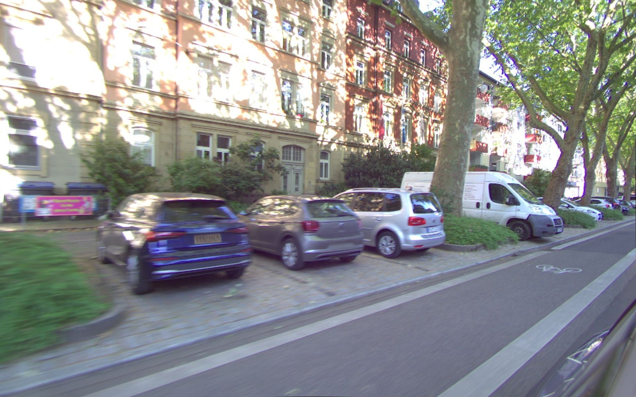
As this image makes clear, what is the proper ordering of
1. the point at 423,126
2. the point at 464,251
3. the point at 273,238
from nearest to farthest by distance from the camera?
the point at 273,238 < the point at 464,251 < the point at 423,126

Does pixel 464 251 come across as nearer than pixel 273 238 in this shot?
No

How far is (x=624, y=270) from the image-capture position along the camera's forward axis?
684cm

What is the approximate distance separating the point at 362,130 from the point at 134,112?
15266 mm

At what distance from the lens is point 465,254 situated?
840 cm

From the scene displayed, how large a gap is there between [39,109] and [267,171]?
9.67 meters

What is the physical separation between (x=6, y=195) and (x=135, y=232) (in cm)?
1130

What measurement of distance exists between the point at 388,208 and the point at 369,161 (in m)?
13.6

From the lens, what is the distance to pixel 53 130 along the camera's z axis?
42.4ft

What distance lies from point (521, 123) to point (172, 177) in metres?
47.7

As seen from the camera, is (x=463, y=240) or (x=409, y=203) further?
(x=463, y=240)

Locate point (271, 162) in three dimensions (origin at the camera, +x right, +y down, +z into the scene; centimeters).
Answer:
(-222, -161, 1730)

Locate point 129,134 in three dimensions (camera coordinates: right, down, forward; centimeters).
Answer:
(-815, -257, 1455)

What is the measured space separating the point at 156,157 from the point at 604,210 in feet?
97.9

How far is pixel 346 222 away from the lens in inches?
261

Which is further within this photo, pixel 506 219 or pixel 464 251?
pixel 506 219

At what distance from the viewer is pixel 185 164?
1294 cm

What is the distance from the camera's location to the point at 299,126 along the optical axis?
19.8 metres

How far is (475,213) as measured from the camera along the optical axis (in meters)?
12.6

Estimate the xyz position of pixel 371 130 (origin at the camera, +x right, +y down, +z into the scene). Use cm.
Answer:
(442, -468, 2500)

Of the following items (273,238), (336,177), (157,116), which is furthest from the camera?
(336,177)

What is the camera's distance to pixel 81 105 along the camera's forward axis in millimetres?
13432

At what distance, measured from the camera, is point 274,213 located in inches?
278
